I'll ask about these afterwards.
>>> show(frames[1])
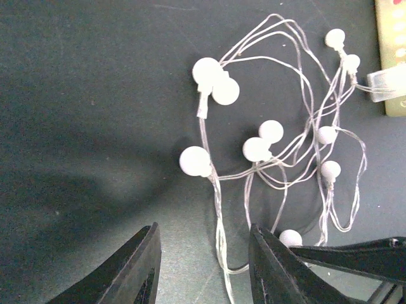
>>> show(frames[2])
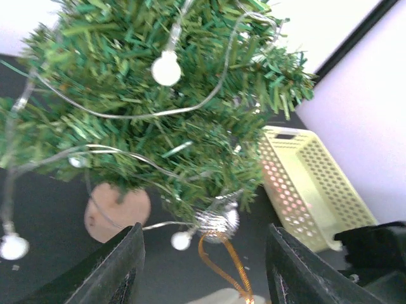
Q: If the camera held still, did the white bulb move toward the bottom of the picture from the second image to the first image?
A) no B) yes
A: B
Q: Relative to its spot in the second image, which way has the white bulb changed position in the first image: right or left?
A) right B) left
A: A
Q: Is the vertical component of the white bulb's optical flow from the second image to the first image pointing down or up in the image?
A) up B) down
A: B
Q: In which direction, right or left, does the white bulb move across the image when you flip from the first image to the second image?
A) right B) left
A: B
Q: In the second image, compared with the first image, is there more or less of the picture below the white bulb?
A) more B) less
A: A
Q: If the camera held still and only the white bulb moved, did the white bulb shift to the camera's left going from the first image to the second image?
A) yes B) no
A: A
